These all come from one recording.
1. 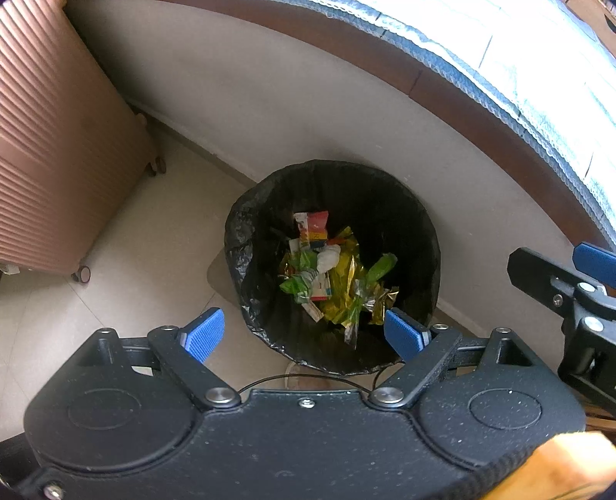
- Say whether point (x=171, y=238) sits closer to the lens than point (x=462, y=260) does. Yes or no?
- no
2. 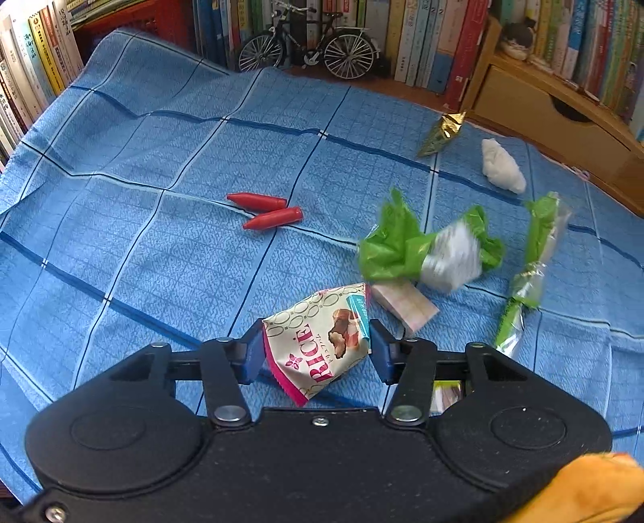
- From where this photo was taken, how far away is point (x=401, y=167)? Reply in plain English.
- The distance between the lens and point (x=401, y=167) is 25.6 cm.
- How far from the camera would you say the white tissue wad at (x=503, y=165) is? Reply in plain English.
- As far as I can tell, the white tissue wad at (x=503, y=165) is 23.6 cm from the camera.
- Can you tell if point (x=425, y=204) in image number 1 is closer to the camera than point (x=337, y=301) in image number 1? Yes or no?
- yes
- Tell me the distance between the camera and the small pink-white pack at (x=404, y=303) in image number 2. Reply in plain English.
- The estimated depth of the small pink-white pack at (x=404, y=303) in image number 2 from the camera is 18.2 cm.
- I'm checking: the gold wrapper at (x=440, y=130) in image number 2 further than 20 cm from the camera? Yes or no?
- yes
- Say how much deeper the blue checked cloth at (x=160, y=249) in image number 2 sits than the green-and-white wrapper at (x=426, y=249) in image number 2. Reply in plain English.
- The blue checked cloth at (x=160, y=249) in image number 2 is farther from the camera than the green-and-white wrapper at (x=426, y=249) in image number 2 by 4.4 cm.
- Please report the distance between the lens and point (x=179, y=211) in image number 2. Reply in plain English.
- Point (x=179, y=211) in image number 2 has a depth from the camera of 22.7 cm.
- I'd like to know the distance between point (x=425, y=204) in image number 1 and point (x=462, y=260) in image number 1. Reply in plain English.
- Going straight from point (x=425, y=204) in image number 1 to point (x=462, y=260) in image number 1 covers 13.0 cm.
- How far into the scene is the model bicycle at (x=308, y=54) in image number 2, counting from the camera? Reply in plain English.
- As far as I can tell, the model bicycle at (x=308, y=54) in image number 2 is 31.5 cm from the camera.
